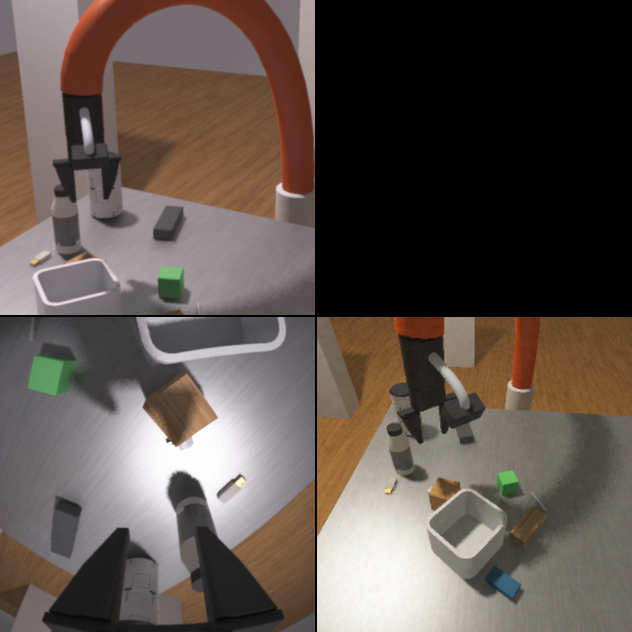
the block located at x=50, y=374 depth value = 169 millimeters
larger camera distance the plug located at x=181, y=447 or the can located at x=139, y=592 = the can
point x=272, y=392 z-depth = 208 millimeters
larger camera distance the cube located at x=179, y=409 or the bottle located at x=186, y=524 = the bottle
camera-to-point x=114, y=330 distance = 180 millimeters
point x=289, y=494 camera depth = 277 millimeters
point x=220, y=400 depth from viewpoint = 216 millimeters
